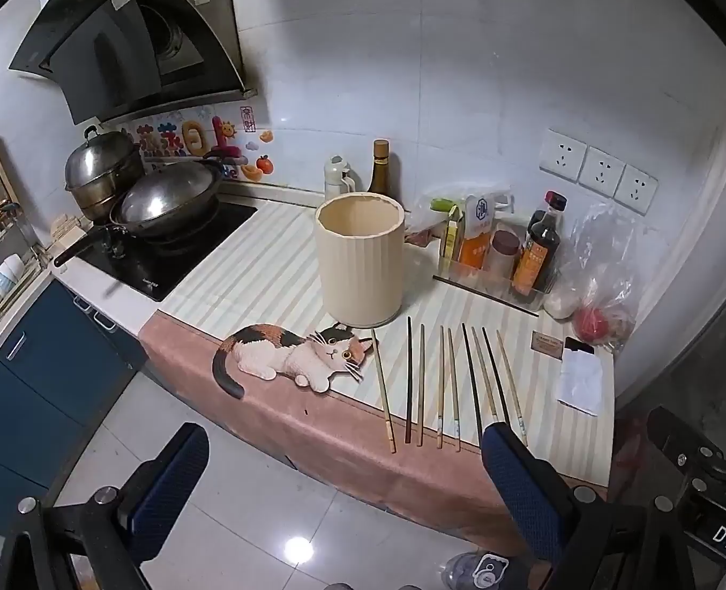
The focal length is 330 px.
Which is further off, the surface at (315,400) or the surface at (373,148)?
The surface at (373,148).
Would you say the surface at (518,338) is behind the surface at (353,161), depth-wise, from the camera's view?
No.
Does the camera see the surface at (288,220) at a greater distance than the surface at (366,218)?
Yes.
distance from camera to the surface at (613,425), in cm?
42.5 cm.
